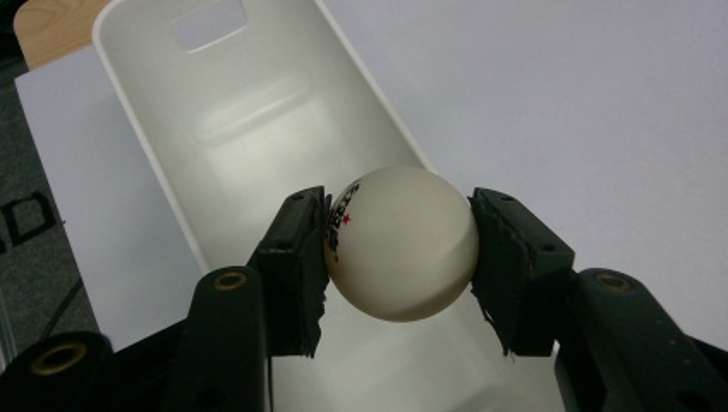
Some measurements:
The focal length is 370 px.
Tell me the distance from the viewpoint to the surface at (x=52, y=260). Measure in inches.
36 in.
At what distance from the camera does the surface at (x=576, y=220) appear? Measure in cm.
23 cm.
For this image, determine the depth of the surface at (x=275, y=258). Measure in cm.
7 cm.
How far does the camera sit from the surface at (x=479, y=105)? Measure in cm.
25 cm.
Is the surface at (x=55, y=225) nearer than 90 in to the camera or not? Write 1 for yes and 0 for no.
1
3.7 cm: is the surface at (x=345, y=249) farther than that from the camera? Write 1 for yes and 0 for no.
1
